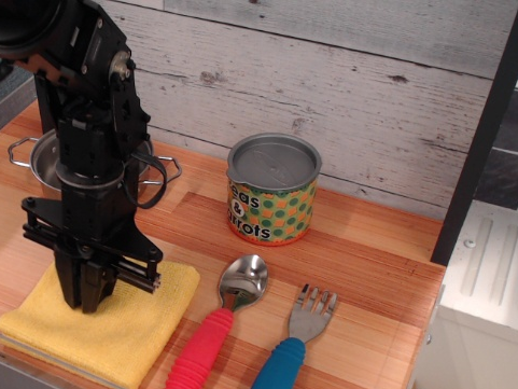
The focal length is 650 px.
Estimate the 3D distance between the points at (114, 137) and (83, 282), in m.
0.13
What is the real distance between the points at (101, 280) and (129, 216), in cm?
4.6
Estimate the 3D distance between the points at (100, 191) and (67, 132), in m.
0.04
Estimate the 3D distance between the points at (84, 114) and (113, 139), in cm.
2.1
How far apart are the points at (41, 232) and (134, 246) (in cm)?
7.1
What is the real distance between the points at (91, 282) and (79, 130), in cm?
10.8
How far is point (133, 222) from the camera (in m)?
0.42
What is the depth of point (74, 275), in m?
0.44
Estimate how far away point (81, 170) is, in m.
0.37
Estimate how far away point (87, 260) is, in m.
0.43
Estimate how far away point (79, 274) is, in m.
0.44
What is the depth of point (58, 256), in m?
0.42
